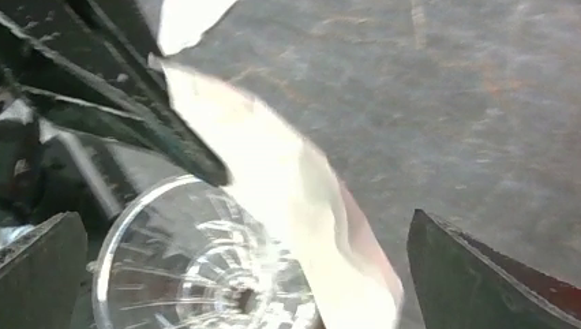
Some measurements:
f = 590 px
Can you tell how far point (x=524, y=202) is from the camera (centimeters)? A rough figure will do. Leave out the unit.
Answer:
45
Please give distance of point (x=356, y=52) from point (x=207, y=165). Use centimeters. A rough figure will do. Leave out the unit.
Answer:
38
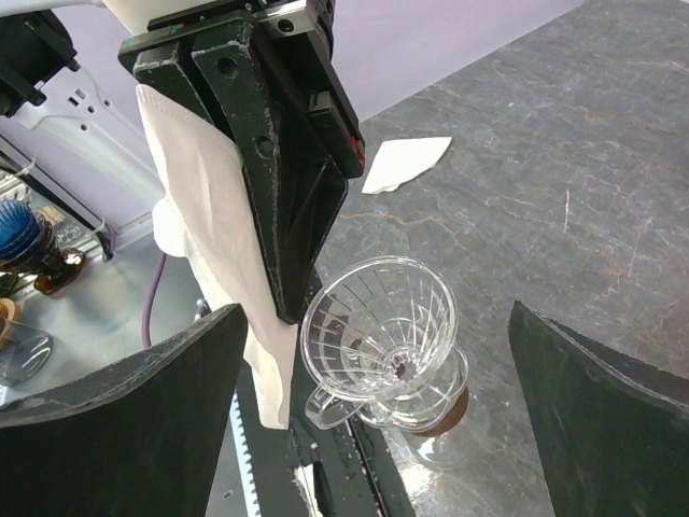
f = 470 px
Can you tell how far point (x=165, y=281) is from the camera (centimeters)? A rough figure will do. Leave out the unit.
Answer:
74
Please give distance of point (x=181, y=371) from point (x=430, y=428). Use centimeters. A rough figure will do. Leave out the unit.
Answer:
26
